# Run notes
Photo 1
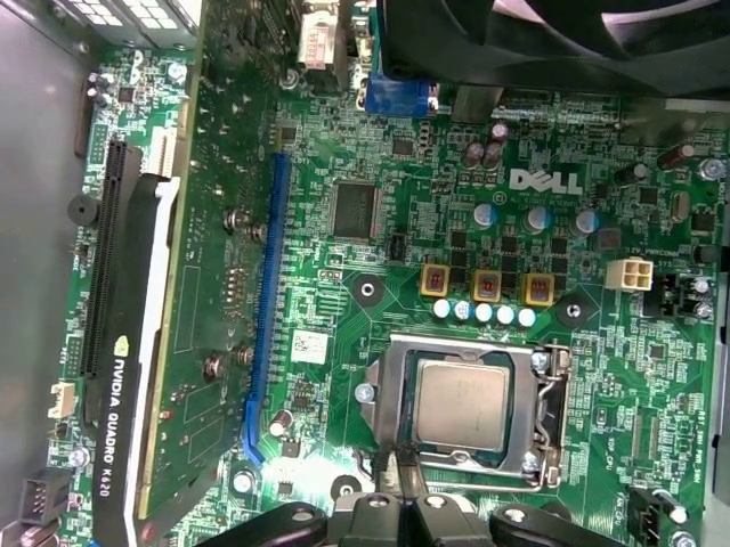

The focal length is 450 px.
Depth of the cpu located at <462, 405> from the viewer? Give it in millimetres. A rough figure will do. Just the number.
160
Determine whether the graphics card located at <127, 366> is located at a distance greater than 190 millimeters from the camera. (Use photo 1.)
no
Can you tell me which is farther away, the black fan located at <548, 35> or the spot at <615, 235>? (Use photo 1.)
spot at <615, 235>
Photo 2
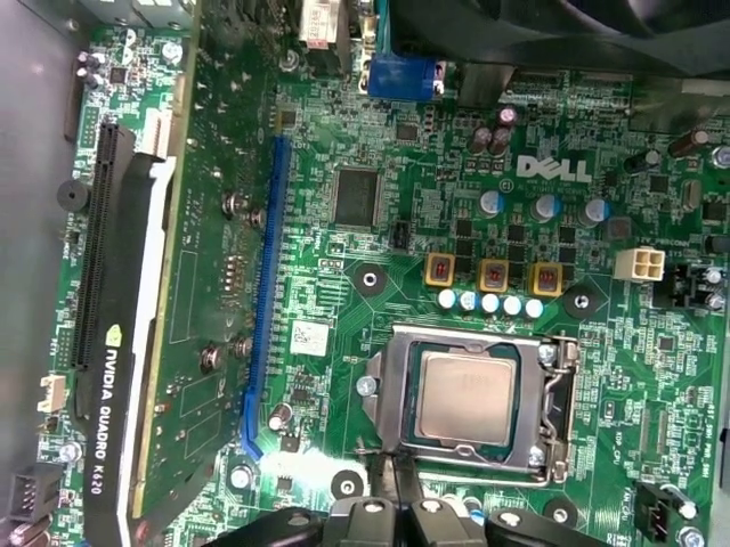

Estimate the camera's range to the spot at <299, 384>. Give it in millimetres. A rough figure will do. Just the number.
165
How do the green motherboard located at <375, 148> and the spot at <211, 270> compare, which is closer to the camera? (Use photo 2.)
spot at <211, 270>
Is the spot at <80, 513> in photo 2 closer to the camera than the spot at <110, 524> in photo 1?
no
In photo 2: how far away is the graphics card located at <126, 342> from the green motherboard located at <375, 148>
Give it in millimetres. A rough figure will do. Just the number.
108
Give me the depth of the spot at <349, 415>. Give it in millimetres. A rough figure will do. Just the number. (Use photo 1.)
168
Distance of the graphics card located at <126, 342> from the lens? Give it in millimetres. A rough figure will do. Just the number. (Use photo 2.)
97
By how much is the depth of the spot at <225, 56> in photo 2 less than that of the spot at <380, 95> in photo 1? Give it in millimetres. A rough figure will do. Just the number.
51
